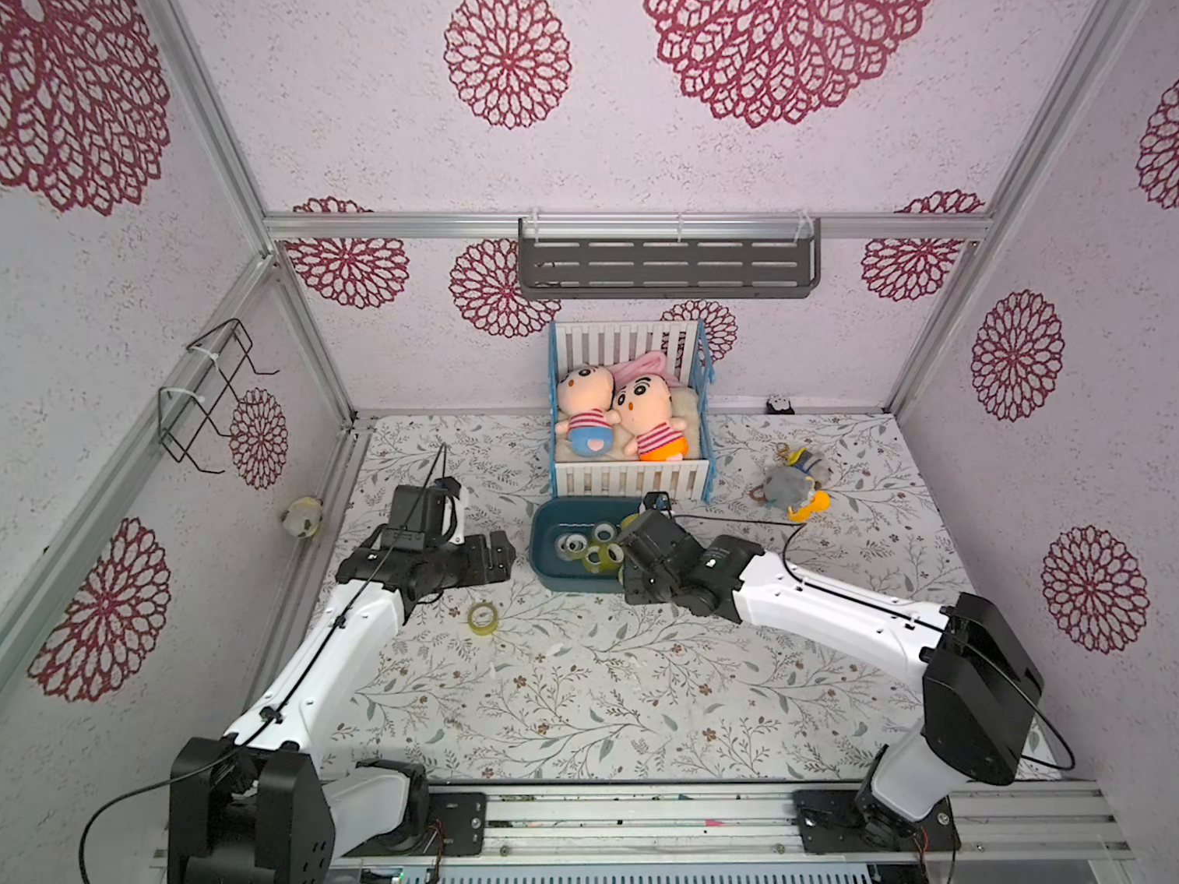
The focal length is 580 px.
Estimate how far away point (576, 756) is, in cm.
81.4
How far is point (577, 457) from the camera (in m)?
1.081
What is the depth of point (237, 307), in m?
0.870
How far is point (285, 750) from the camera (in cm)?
41.7
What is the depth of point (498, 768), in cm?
80.3
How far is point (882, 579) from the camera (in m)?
0.993
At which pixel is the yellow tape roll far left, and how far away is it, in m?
(483, 618), 0.945 m
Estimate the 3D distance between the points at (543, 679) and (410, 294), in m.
0.718
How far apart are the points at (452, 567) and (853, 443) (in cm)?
87.0
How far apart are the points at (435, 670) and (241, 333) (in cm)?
58.7
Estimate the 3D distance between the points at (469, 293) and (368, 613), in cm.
70.2
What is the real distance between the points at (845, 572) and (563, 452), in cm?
54.1
